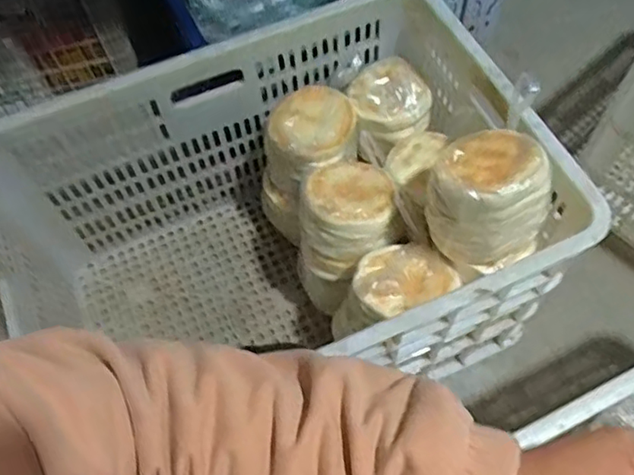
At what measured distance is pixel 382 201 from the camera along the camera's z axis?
2.312 feet

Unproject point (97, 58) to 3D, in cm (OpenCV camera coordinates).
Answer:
(-37.0, -30.3, 101.3)

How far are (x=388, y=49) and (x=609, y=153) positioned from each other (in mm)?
327

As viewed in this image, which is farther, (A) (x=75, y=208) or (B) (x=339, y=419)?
(A) (x=75, y=208)

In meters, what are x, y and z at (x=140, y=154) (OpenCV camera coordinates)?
(-0.238, -0.111, 0.805)

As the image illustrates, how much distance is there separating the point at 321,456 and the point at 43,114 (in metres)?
0.56

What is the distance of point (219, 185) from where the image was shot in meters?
0.91

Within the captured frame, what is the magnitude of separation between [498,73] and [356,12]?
190 millimetres

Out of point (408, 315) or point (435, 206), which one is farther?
point (435, 206)

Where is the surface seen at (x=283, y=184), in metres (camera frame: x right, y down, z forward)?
(-0.046, -0.072, 0.808)

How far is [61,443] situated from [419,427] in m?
0.17

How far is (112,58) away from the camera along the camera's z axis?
1.02 meters

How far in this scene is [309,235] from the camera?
0.72 meters

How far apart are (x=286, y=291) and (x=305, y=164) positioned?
0.763 ft

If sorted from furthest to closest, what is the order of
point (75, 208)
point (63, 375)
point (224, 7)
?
point (224, 7), point (75, 208), point (63, 375)

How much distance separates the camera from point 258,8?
93.9cm

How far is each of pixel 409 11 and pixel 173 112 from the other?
1.071 ft

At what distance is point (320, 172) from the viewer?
737 millimetres

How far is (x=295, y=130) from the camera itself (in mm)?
739

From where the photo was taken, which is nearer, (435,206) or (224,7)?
(435,206)

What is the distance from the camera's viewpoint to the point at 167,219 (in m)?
0.94

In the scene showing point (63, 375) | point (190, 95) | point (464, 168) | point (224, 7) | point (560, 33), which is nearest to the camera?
point (63, 375)

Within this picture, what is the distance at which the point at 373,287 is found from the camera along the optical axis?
63.6cm
